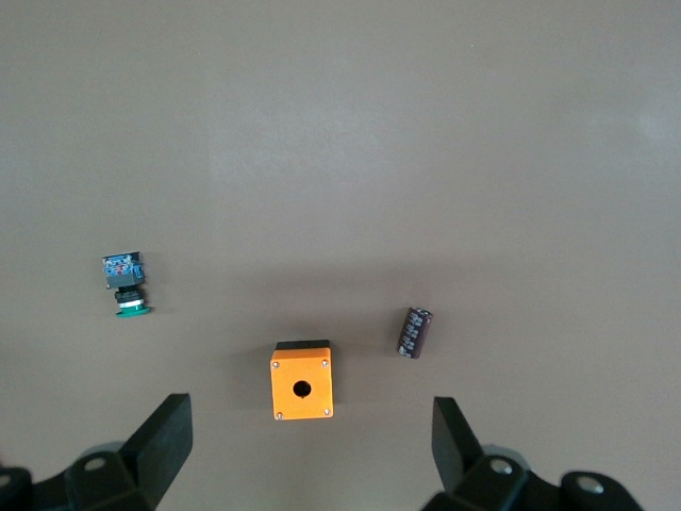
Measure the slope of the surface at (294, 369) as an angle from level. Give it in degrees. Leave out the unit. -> 4
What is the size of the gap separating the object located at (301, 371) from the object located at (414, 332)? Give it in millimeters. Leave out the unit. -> 91
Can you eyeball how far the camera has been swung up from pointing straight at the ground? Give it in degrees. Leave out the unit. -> 9
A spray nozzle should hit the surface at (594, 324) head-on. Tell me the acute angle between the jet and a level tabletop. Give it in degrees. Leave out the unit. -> 90
